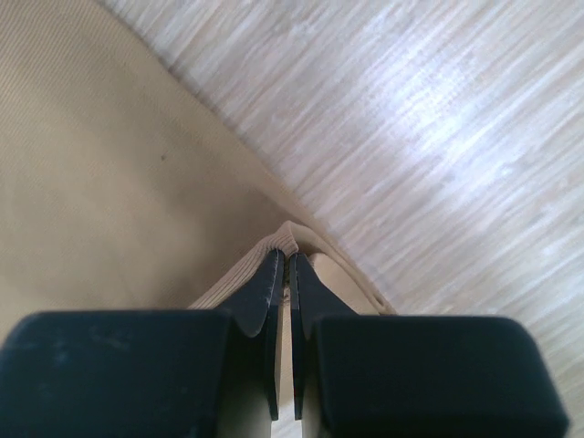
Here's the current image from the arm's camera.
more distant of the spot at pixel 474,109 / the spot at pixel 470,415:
the spot at pixel 474,109
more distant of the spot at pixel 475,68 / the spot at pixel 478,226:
the spot at pixel 478,226
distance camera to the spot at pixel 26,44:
16.7 centimeters
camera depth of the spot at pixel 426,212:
19.2 centimeters
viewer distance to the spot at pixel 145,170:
18.6 centimeters
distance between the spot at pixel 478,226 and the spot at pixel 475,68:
8.1 centimeters
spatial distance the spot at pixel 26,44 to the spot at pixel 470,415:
22.0 centimeters
